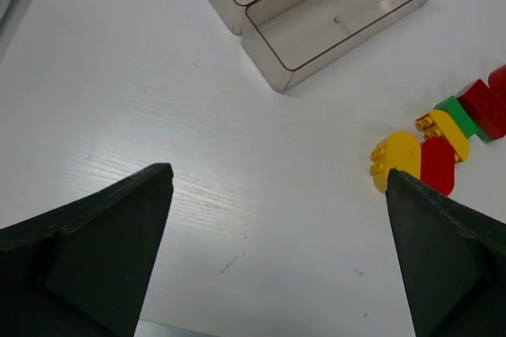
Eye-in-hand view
<question>Estimate the distance between the camera and the yellow lego located at (397,152). Report lengths in meters. Return JSON.</question>
<answer>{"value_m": 0.399}</answer>
<question>What is the remaining forward travel for the fingers to reach the red lego located at (496,120) in meters? Return JSON.</question>
<answer>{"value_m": 0.205}</answer>
<question>For the red lego located at (496,120), what's the left/right correction for the gripper in meters? Return JSON. Count right as positive.</question>
<answer>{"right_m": 0.228}</answer>
<question>From the jaws, how far left or right is the yellow lego located at (397,152) in meters? Return JSON. Use signs: + is right.</question>
<answer>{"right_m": 0.110}</answer>
